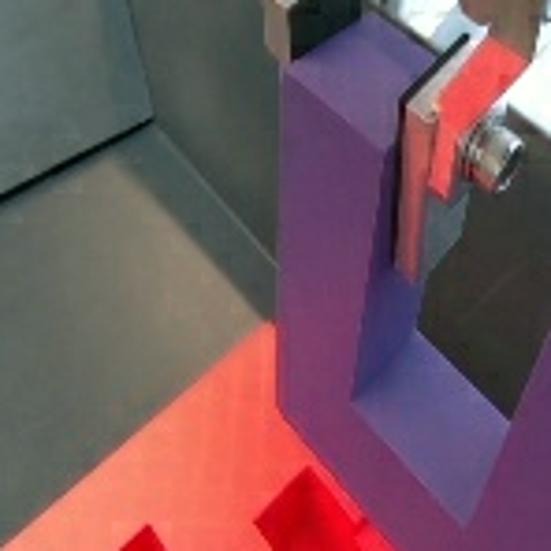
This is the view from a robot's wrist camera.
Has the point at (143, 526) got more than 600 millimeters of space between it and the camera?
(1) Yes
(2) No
2
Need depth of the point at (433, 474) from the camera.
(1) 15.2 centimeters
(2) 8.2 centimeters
1
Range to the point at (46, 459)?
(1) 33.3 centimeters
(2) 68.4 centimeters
1
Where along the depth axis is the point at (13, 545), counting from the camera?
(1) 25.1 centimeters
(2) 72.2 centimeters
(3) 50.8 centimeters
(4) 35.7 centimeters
1
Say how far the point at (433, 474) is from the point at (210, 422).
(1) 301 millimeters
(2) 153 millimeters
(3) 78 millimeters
2
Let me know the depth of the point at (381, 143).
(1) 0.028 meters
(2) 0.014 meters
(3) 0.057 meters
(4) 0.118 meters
4
